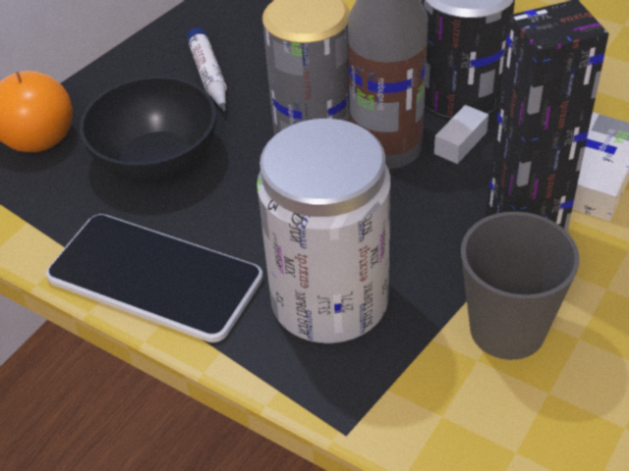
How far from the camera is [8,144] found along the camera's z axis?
0.810 meters

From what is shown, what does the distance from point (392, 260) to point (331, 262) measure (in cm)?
12.6

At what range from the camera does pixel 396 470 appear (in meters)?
0.615

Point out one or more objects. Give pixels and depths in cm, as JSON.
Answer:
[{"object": "can", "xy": [307, 61], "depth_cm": 73.8}, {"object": "box", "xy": [545, 110], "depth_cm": 61.8}]

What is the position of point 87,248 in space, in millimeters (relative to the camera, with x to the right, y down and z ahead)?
(-170, 10, 744)

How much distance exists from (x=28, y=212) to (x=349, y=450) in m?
0.333

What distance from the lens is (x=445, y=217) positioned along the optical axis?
76.1cm

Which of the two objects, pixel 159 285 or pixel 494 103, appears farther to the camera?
pixel 494 103

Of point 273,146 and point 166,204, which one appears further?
point 166,204

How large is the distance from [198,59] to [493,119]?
0.877 ft

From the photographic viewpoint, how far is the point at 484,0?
0.765 m

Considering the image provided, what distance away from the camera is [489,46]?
2.567ft

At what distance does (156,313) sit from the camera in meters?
0.698

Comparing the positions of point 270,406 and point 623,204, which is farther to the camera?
point 623,204

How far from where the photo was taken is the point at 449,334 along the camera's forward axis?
68.5cm

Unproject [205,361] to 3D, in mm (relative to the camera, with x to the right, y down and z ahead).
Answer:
(-74, 86, 678)

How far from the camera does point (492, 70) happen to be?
0.803 m

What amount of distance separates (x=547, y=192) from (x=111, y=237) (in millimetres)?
323
